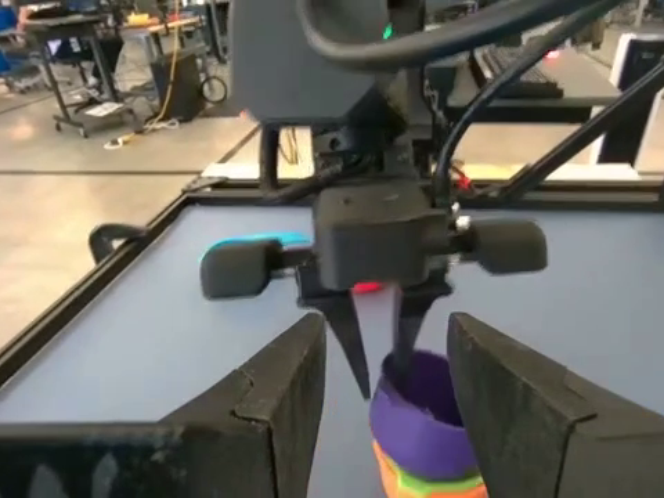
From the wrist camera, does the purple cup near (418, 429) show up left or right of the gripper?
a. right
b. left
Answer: a
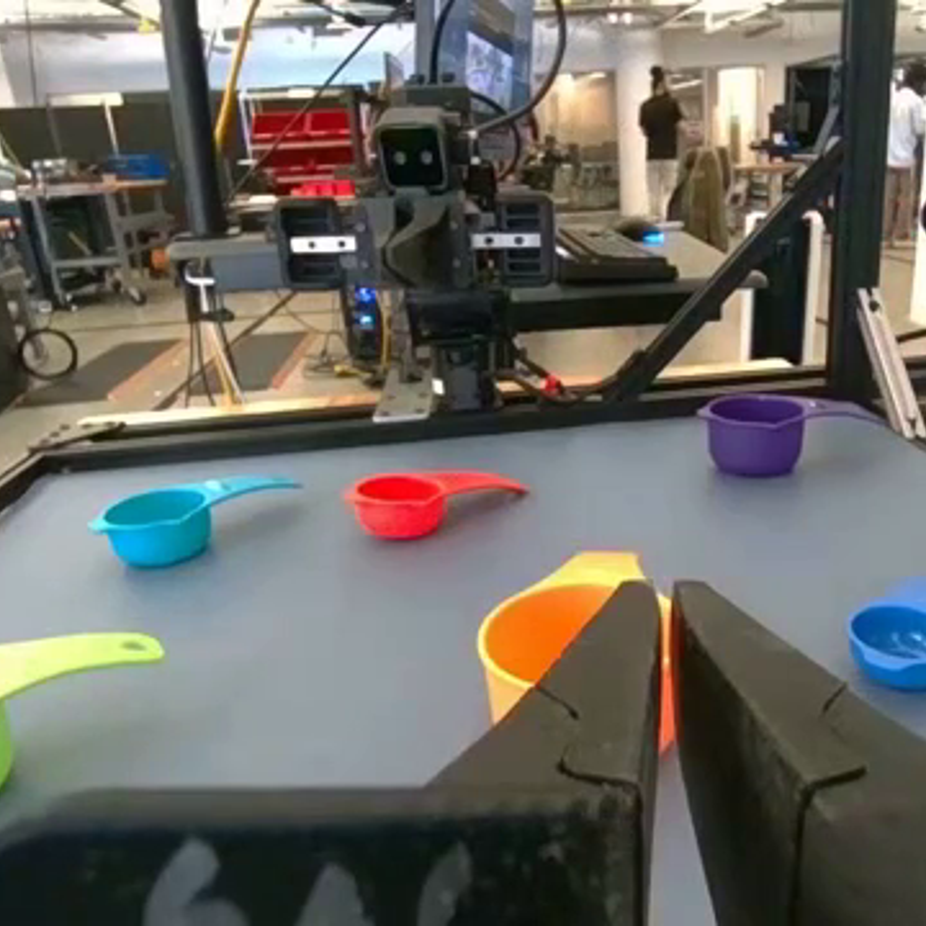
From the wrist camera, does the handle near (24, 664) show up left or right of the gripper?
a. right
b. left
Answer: b
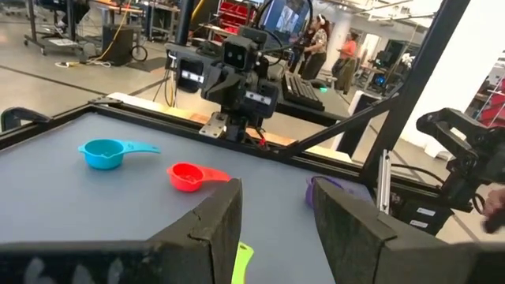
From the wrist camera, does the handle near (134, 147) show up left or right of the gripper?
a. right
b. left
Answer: b
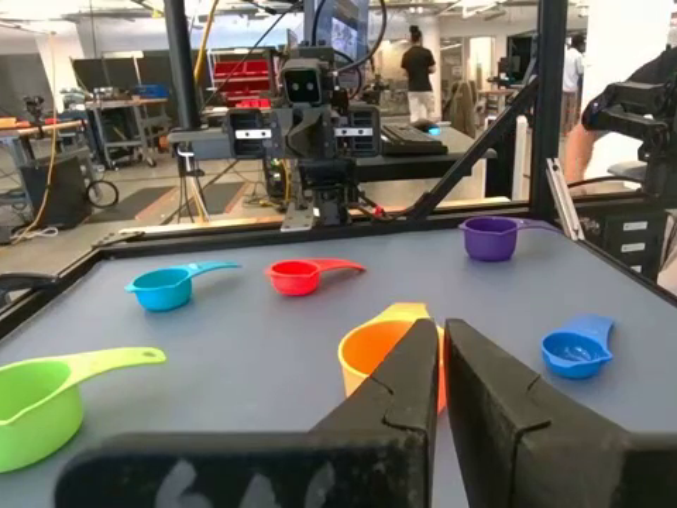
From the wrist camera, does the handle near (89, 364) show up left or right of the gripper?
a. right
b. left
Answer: b
